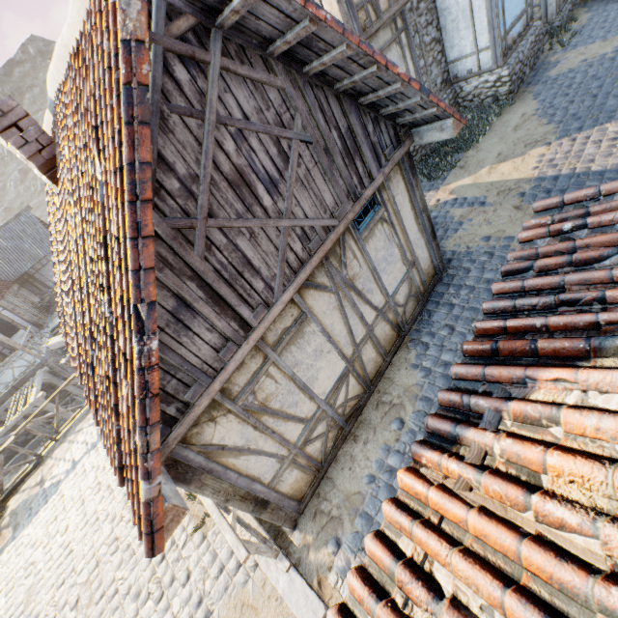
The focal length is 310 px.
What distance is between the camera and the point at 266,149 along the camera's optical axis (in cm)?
314

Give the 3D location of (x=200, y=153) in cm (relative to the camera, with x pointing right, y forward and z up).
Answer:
(-96, 272, 137)

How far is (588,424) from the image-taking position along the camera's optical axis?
4.45 ft

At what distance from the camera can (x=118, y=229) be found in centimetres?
221

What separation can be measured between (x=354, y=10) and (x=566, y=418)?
28.2 feet

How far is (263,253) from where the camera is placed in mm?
3344

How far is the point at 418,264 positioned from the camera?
6.01 meters

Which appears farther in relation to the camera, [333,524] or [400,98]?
[333,524]

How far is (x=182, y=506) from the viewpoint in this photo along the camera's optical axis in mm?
2508

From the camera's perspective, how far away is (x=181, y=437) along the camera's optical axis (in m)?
3.04

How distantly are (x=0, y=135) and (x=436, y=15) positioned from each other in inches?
465

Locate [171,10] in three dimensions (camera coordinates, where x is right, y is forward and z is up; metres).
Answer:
(-1.06, 2.39, 2.31)

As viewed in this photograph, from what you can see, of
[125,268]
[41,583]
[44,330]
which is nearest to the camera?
[125,268]

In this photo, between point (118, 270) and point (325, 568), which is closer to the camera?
point (118, 270)

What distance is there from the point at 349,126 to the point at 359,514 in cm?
536

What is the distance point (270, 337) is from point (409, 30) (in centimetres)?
1015

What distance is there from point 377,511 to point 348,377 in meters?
1.95

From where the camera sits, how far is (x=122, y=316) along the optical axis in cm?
231

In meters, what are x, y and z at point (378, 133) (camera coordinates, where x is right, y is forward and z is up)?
(0.94, 4.23, 2.40)

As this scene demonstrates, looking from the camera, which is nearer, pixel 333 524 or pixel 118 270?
pixel 118 270

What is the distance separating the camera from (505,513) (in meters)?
1.37

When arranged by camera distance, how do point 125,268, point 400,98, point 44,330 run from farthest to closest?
point 44,330 → point 400,98 → point 125,268

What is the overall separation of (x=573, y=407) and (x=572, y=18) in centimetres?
1710
